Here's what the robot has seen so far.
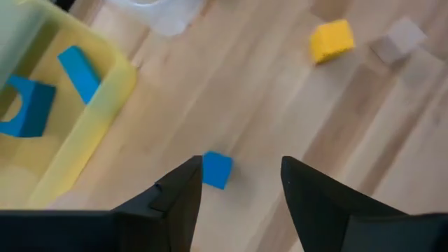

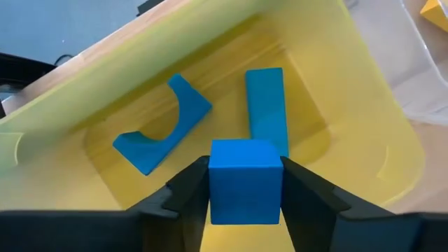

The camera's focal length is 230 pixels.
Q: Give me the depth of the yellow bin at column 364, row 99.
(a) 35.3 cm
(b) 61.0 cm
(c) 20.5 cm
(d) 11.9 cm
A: (d)
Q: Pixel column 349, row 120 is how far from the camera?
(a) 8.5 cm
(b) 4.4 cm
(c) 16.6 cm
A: (c)
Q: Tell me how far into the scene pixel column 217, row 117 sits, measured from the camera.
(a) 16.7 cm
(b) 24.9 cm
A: (a)
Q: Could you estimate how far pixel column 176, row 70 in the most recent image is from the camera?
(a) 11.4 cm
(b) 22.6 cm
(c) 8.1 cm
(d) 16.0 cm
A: (d)
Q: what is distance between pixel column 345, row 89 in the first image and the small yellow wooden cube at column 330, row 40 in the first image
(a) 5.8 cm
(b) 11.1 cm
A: (a)
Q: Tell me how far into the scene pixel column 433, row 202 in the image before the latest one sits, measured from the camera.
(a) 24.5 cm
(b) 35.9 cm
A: (a)
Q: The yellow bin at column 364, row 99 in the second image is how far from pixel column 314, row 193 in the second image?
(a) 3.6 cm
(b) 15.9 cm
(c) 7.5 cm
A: (c)
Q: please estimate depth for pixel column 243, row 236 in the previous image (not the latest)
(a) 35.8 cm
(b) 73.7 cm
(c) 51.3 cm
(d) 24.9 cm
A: (d)
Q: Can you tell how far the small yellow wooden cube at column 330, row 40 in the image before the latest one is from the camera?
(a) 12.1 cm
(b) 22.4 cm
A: (b)
